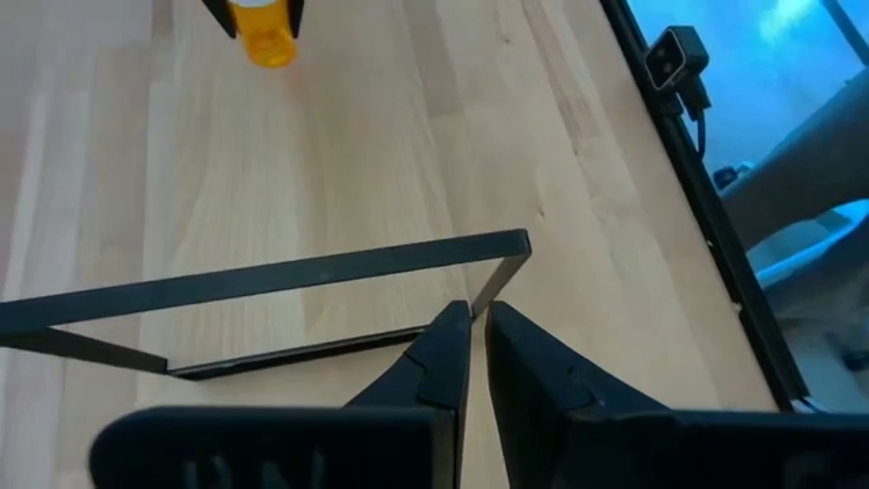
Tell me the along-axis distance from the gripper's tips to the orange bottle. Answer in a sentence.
The approach-axis offset between the TCP and the orange bottle is 9.7 in.

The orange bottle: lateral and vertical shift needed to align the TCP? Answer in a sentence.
Getting the TCP in line with the orange bottle takes 5.3 in to the left and 3.5 in up.

